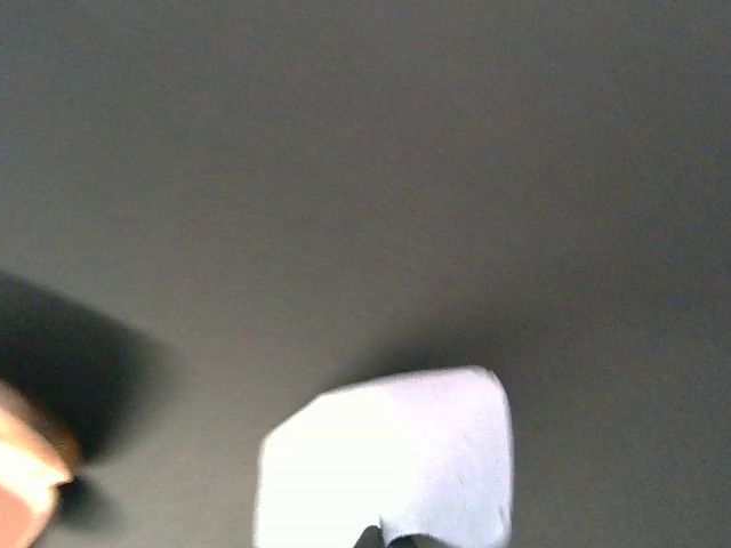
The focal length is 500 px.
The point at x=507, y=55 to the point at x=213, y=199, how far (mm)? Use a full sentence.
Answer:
In the real scene, the point at x=507, y=55 and the point at x=213, y=199 are separated by 159 millimetres, point to point.
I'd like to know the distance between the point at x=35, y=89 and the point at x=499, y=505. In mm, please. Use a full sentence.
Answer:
The distance of the point at x=35, y=89 from the point at x=499, y=505 is about 322 millimetres.
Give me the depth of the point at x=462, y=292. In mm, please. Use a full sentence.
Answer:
The image puts the point at x=462, y=292 at a depth of 219 millimetres.
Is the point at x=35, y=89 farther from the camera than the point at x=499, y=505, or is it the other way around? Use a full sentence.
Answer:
In this photo, of the point at x=35, y=89 and the point at x=499, y=505, the more distant one is the point at x=35, y=89.
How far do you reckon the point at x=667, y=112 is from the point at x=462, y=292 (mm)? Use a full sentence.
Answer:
Between the point at x=667, y=112 and the point at x=462, y=292, the distance is 120 millimetres.
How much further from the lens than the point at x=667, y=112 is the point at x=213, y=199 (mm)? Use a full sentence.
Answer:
The distance from the camera to the point at x=213, y=199 minus the distance to the point at x=667, y=112 comes out to 36 millimetres.
